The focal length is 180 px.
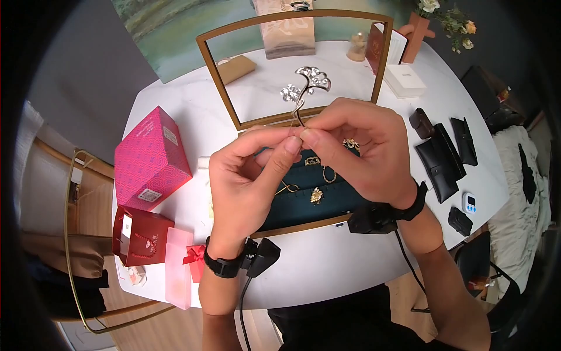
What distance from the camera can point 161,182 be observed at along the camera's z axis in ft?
1.141

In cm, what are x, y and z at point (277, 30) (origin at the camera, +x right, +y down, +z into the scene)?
(-3.8, -49.4, 43.7)

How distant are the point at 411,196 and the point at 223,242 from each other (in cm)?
20.3

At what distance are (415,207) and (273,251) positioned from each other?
0.185 m

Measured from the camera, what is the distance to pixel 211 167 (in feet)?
0.510

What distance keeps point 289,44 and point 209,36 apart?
383mm

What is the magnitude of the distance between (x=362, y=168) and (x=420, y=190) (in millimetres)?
97

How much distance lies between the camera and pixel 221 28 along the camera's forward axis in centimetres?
19.7

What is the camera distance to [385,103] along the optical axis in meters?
0.452

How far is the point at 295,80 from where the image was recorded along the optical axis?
18.73 inches

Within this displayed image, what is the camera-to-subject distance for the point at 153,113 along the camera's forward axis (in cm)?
37.0

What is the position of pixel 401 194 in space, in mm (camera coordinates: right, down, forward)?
(106, 13, 145)

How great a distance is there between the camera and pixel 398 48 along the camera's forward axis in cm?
37.1

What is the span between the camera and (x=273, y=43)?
47.1 cm

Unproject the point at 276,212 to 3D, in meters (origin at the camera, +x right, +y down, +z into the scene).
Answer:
(-0.025, 0.064, 0.359)

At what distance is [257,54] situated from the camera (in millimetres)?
542
